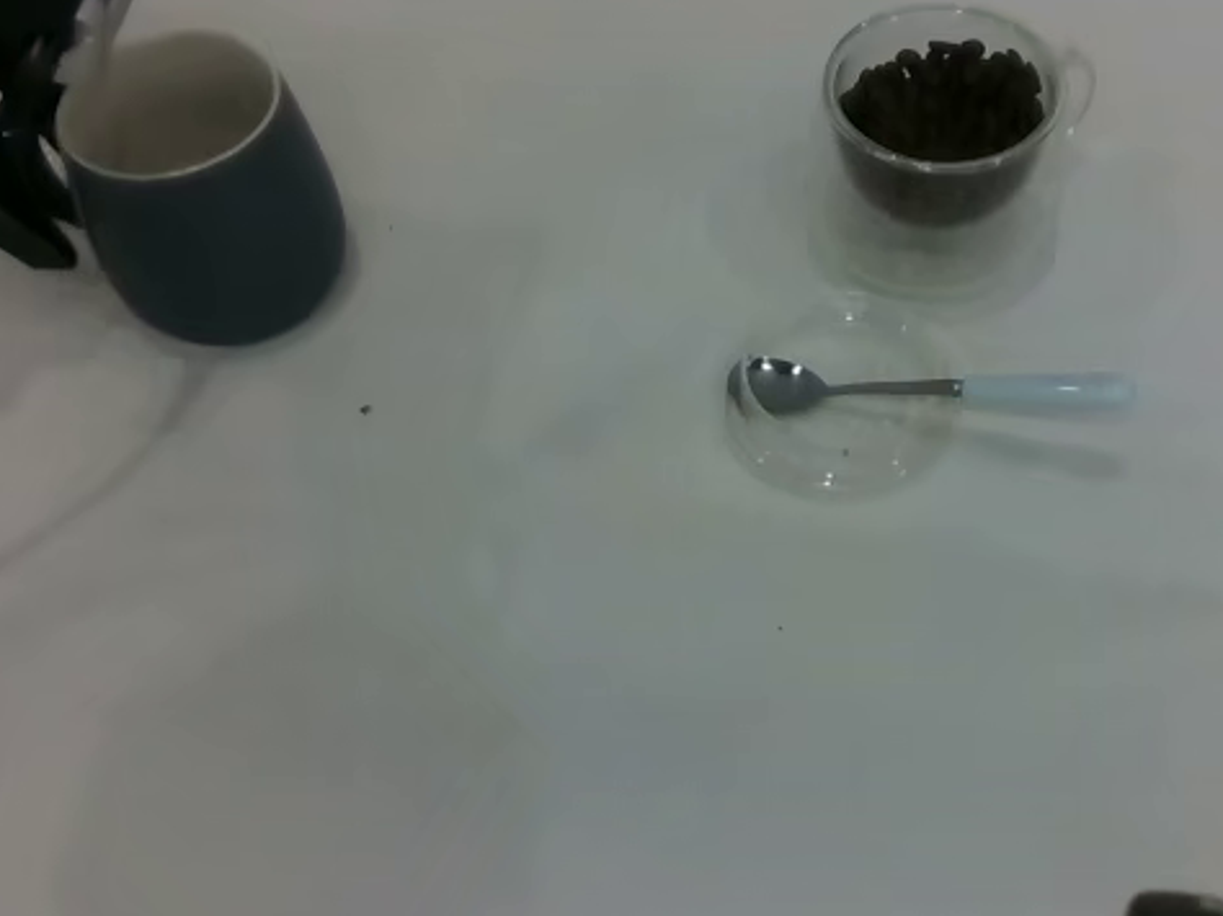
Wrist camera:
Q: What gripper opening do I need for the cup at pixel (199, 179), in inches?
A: 3 inches
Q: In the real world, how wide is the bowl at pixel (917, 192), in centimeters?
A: 8 centimeters
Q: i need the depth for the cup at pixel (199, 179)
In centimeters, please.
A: 53 centimeters
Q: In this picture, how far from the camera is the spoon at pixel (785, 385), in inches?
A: 23 inches
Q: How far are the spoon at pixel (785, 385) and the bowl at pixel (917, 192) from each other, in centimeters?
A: 8 centimeters
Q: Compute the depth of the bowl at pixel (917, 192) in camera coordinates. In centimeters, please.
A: 57 centimeters
